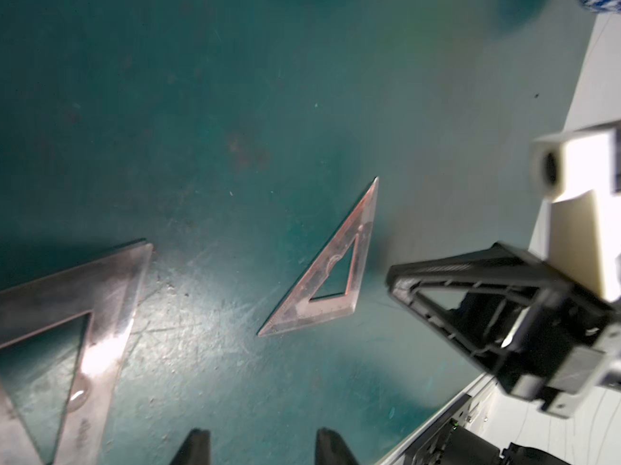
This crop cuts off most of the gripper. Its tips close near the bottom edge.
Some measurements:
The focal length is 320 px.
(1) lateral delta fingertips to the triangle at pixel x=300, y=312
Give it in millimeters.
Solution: Right 20 millimeters
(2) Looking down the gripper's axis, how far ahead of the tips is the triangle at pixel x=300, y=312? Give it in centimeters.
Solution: Approx. 9.3 centimeters
